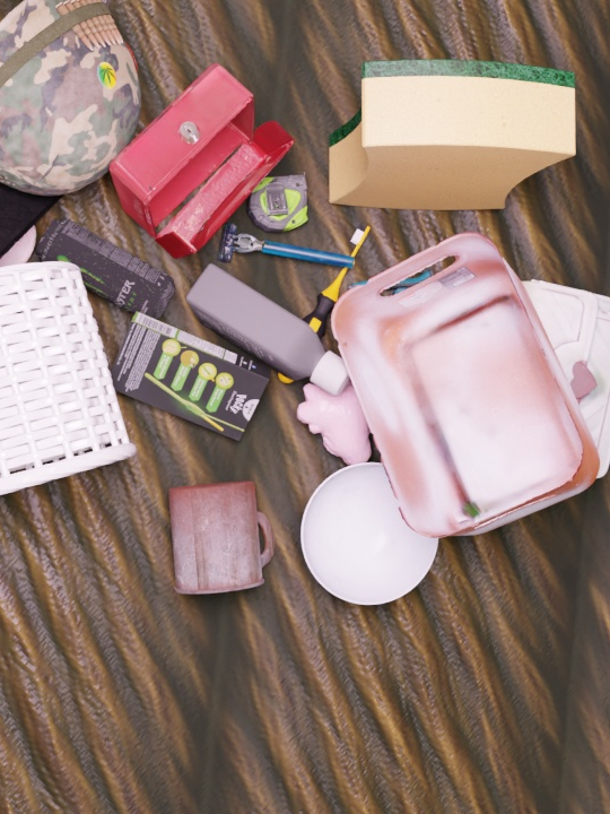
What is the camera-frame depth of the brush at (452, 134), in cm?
102.6
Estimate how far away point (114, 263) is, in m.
1.02
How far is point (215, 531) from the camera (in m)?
1.01
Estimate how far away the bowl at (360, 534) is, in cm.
108.7
